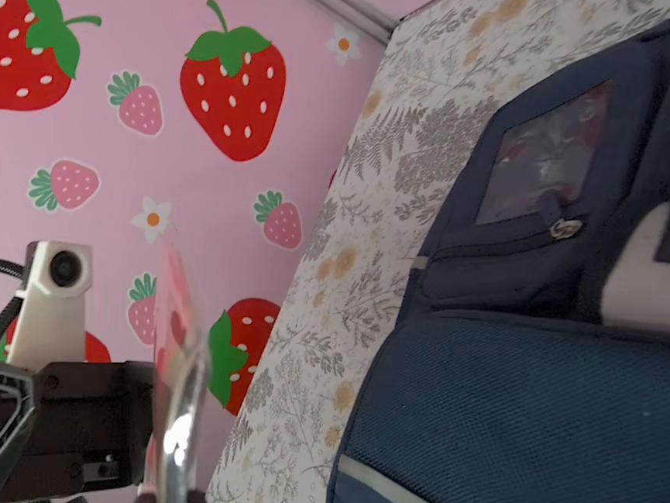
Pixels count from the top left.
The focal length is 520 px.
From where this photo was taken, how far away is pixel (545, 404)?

About 27.6 centimetres.

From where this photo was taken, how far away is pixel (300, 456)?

About 57.1 centimetres.

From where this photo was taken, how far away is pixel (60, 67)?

About 63.5 centimetres.

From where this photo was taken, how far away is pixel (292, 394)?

About 62.8 centimetres.

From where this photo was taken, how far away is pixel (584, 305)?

About 29.3 centimetres.

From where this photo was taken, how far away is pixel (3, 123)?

About 60.1 centimetres.

